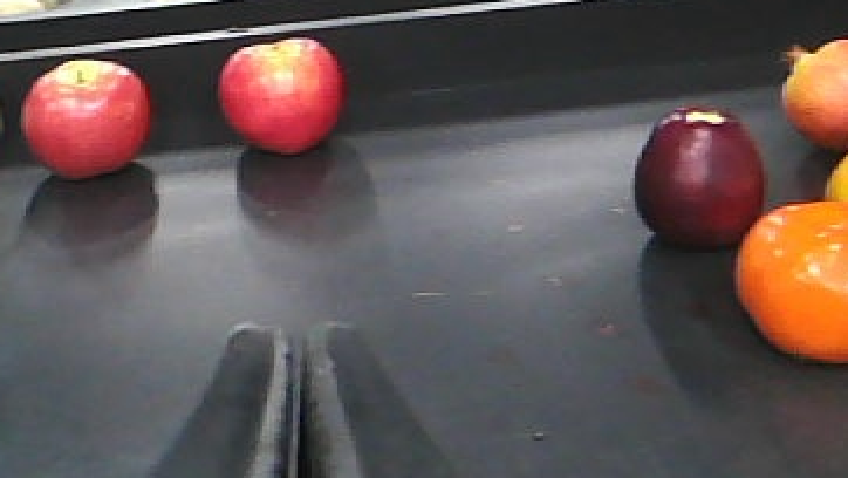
I need the width of the dark red apple @ (699, 176). Measure in inches. Roughly is fine. 3 inches.
